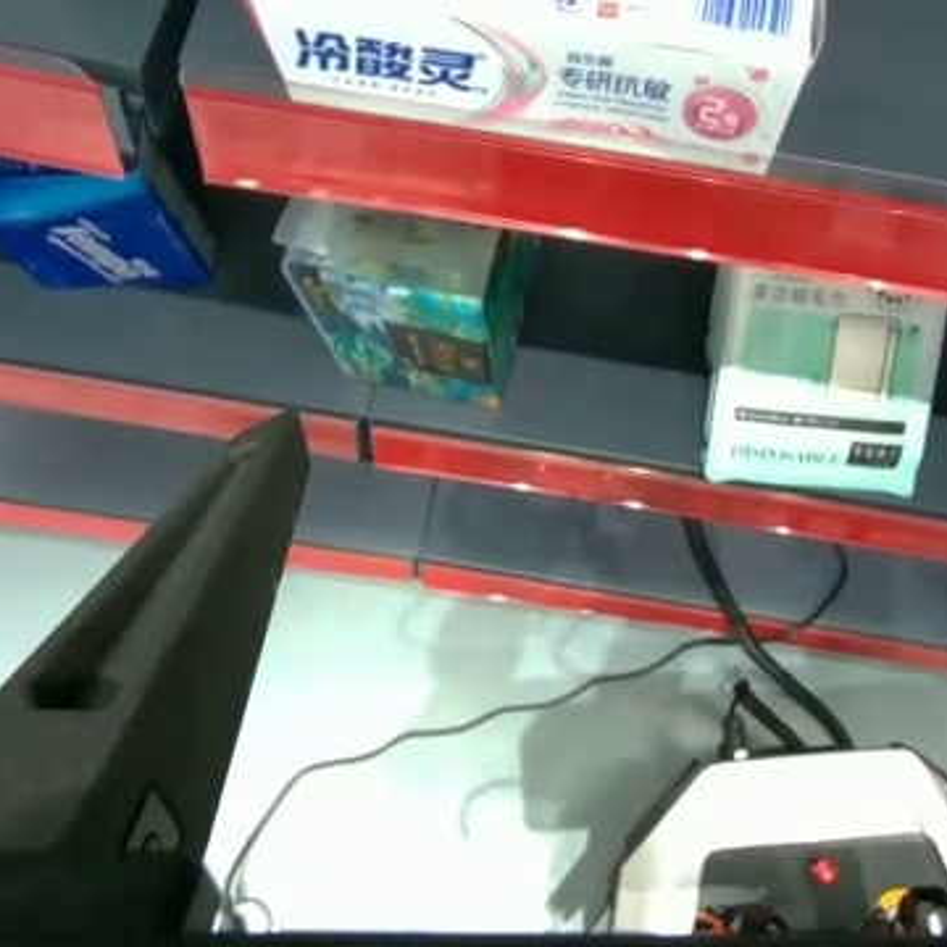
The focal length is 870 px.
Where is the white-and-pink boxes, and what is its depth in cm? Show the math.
Location: (537, 67)
Edge pixels: (285, 88), (801, 88)
Size in the image = 801 − 285 = 516 px
Physical size ≈ 19.0 cm
Depth = focal length × physical size / size in the image = 870 × 19.0 / 516 = 32.0 cm
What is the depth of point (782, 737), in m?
1.122
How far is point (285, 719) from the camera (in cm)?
115.6
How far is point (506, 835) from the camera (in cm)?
114.1
